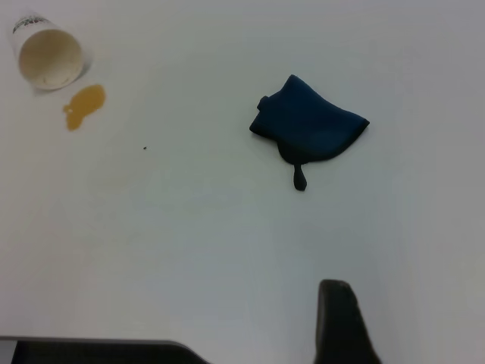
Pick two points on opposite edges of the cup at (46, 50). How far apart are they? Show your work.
Actual size ≈ 8.3 cm
Endpoints: (28, 81), (60, 29)
Size in pixels = √((60 - 28)² + (81 - 29)²) = 61 px
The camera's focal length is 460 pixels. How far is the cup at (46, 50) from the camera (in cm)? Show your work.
Depth = focal length · actual size / size in pixels = 460 · 8.3 / 61 = 62.6 cm
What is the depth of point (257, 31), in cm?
70.1
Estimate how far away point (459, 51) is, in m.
0.65
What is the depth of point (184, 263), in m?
0.51
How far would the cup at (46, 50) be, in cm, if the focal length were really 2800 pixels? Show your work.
Depth = focal length · actual size / size in pixels = 2800 · 8.3 / 61 = 381.0 cm
